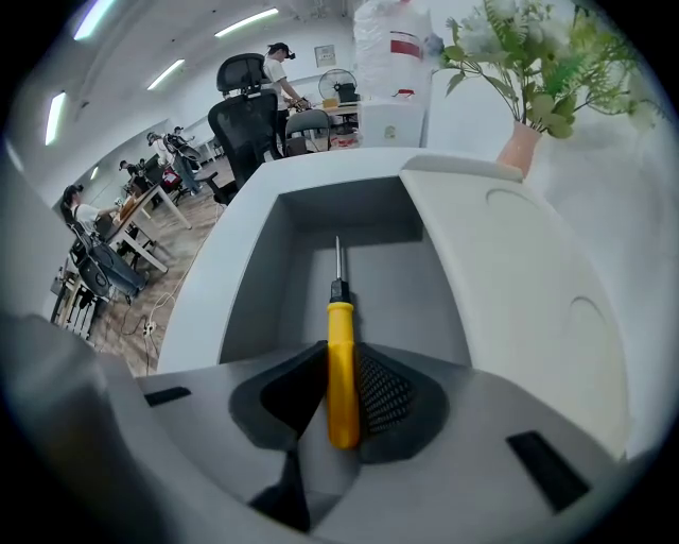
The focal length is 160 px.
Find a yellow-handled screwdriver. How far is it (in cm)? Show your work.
Pixel: (341, 351)
Endpoints: (328, 344), (356, 343)
Size in pixels = √((356 - 328)² + (344 - 343)²) = 28 px
Physical size ≈ 1.9 cm
Depth = focal length · physical size / size in pixels = 160 · 1.9 / 28 = 10.9 cm
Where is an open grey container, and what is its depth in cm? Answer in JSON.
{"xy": [414, 303], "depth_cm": 12.3}
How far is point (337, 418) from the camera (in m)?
0.082
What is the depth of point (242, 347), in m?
0.086
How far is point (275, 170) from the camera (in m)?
0.327
